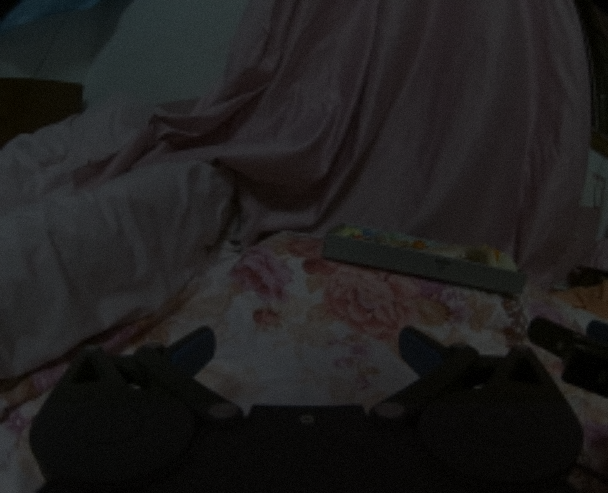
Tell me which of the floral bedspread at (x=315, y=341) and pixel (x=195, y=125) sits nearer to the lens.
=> floral bedspread at (x=315, y=341)
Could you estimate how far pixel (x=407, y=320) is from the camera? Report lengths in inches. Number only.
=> 15.7
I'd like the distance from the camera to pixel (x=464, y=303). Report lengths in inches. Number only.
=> 15.2
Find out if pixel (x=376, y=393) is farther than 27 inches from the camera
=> no
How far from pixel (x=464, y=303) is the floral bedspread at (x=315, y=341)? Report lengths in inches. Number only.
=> 9.3
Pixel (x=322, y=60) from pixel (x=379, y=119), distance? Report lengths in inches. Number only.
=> 8.3
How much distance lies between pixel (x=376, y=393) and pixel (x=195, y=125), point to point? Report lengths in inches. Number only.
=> 22.4
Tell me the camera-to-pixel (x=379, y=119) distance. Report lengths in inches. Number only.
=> 23.1
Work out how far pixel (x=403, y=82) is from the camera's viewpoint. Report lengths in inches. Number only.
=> 24.7
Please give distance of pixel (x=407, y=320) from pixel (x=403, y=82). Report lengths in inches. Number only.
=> 24.9
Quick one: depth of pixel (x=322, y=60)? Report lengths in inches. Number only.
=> 22.5
